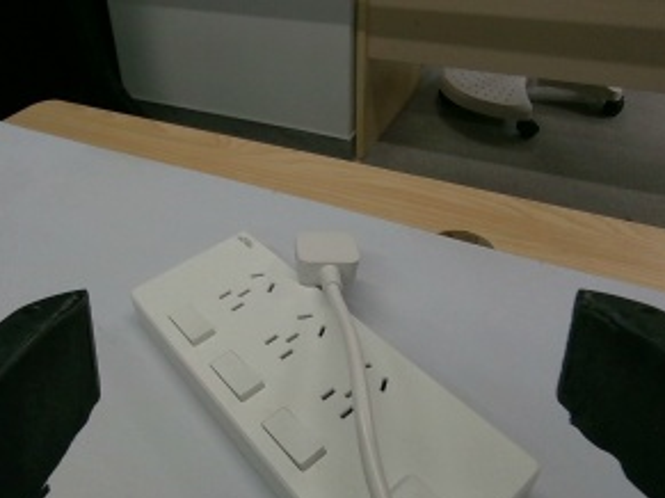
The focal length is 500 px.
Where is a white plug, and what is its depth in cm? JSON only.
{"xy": [325, 250], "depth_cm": 28.5}
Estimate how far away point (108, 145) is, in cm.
52.4
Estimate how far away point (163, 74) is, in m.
1.697
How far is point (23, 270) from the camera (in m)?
0.353
